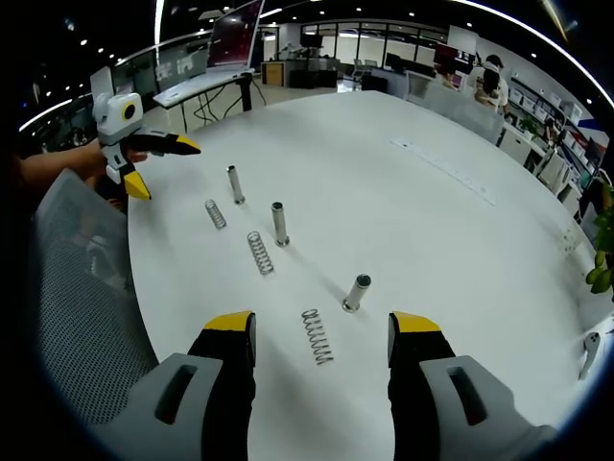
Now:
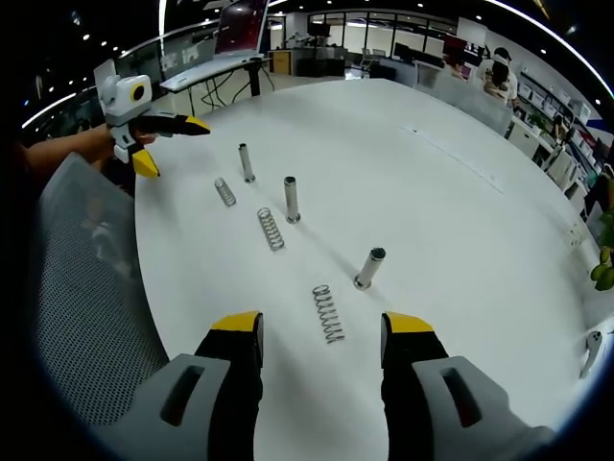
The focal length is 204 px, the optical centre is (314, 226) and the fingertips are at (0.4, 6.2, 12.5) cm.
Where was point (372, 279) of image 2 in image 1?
[360, 302]
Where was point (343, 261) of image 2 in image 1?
[332, 285]
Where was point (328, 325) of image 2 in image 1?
[318, 347]
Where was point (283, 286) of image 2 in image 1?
[273, 310]
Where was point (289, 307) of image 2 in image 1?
[279, 329]
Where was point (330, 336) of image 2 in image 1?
[320, 358]
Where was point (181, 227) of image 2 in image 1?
[173, 247]
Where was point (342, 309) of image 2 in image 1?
[330, 332]
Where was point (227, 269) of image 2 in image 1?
[219, 292]
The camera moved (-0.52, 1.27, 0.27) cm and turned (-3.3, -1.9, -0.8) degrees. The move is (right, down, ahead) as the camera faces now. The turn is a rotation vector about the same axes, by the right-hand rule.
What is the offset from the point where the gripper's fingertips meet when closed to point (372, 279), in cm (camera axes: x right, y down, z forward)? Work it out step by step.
In image 1: (360, 302)
Lens distortion: too large to triangulate
Estimated depth ≈ 18.8 cm
Right of the camera ≈ 5.6 cm
Down from the camera ≈ 5.1 cm
From the fingertips = (right, down, depth) - fingertips = (5.6, 5.1, 18.8) - (0.4, 6.2, 12.5) = (5.2, -1.1, 6.3) cm
Between the fingers? no
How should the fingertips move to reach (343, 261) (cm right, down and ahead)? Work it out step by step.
In image 1: (332, 285)
Lens distortion: too large to triangulate
Estimated depth ≈ 19.9 cm
Right of the camera = (x - centre x) * depth / focal length = (343 - 314) * 19.9 / 204 = 2.8 cm
Down from the camera = (y - centre y) * depth / focal length = (261 - 226) * 19.9 / 204 = 3.4 cm
From the fingertips = (right, down, depth) - fingertips = (2.8, 3.4, 19.9) - (0.4, 6.2, 12.5) = (2.4, -2.8, 7.4) cm
Between the fingers? no
